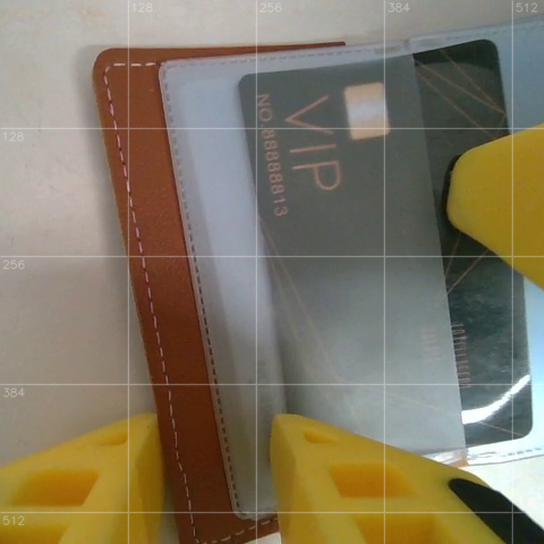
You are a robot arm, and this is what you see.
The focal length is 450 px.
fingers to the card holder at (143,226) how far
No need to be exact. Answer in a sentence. The separation between the fingertips and the card holder at (143,226) measures 46 mm.
